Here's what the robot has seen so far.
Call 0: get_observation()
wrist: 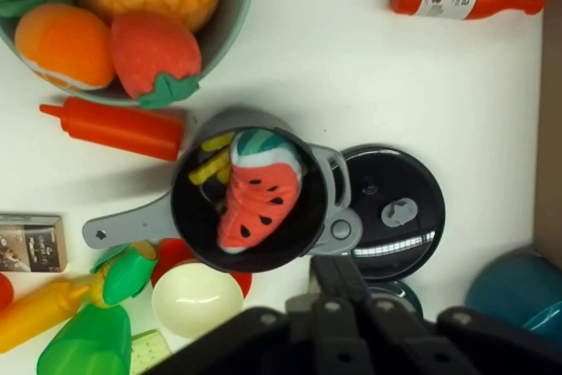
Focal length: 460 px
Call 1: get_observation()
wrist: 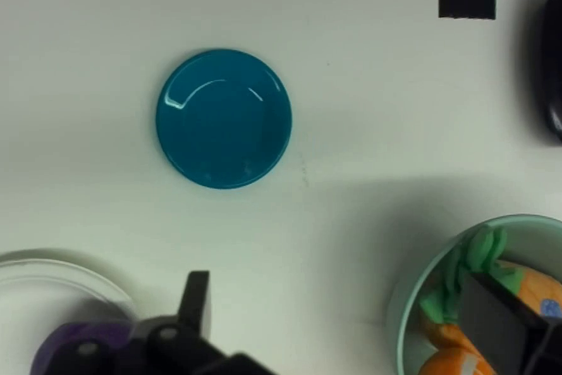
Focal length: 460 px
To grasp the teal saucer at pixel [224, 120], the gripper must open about 10.1 cm.
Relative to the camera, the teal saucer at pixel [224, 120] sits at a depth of 34.4 cm.
